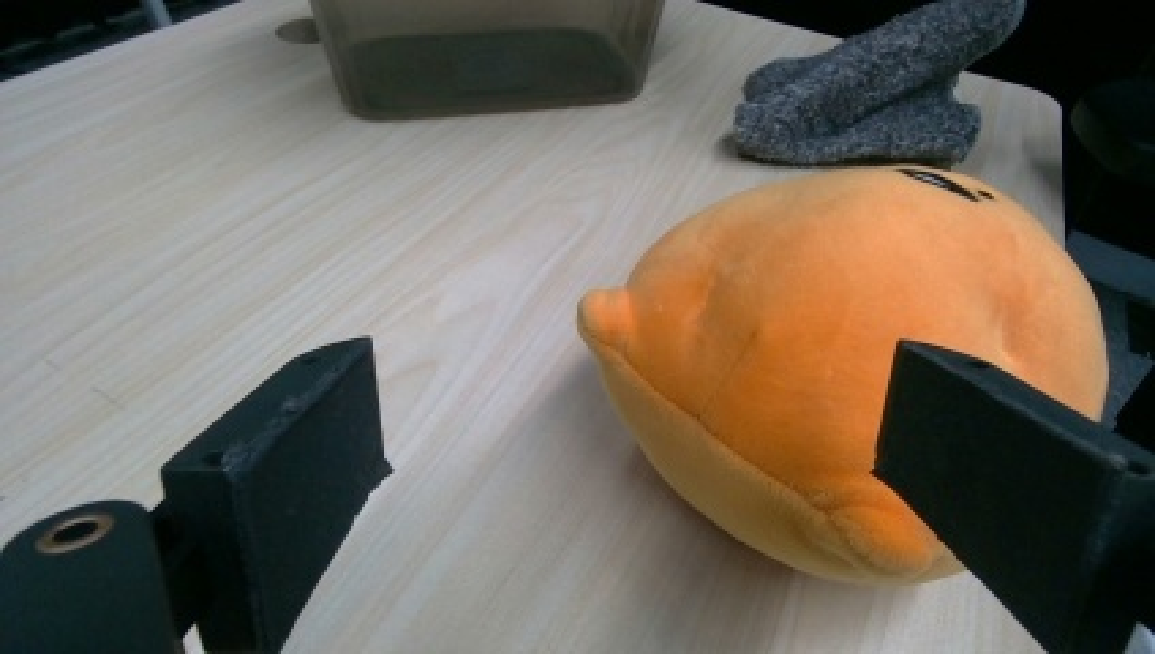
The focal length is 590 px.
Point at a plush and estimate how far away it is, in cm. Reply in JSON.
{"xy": [848, 260], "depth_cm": 14.5}
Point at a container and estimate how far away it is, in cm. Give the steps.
Position in the image: (431, 58)
Opposite edges: (330, 59), (646, 59)
Size in the image = 646 - 330 = 316 px
Real size ≈ 18.9 cm
Depth = focal length · real size / size in the image = 590 · 18.9 / 316 = 35.3 cm
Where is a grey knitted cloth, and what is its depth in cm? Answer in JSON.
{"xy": [848, 104], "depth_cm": 34.1}
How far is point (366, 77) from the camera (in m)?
0.339
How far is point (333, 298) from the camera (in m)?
0.260
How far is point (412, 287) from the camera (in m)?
0.268
